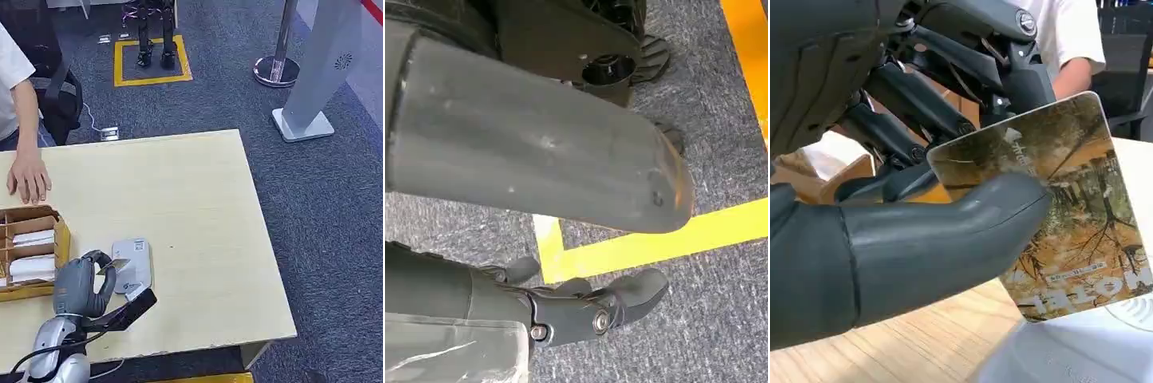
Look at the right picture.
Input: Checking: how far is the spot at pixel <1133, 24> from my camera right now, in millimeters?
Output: 1024 millimeters
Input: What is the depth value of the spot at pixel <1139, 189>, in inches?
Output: 13.1 inches
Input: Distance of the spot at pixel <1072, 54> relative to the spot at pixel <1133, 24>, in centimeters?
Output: 51.0 centimeters
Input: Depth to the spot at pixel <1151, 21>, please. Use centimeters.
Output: 98.0 centimeters
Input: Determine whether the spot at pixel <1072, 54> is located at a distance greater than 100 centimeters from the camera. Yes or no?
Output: no
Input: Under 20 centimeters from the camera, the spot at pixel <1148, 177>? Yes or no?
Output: no
